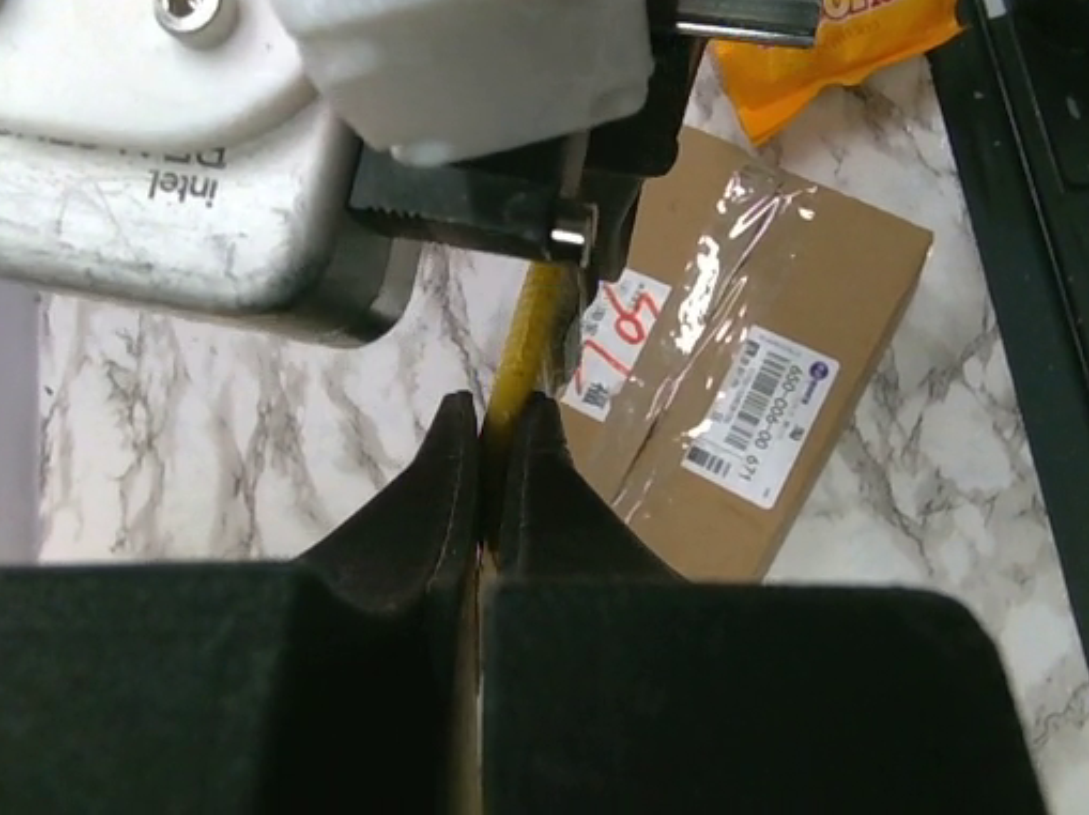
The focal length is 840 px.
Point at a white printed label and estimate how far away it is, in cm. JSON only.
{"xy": [745, 446], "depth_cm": 39.2}
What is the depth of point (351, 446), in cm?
57.6
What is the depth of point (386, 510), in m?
0.093
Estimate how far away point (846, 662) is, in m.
0.031
